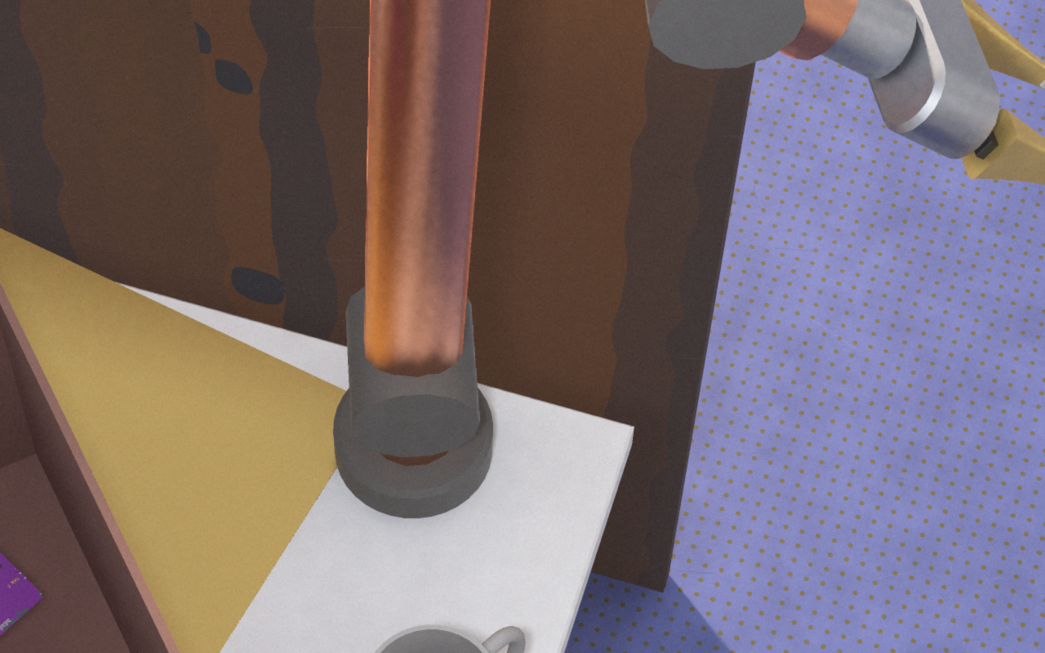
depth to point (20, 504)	5.4 feet.
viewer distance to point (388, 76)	4.3 feet.
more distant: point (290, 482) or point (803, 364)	Point (803, 364).
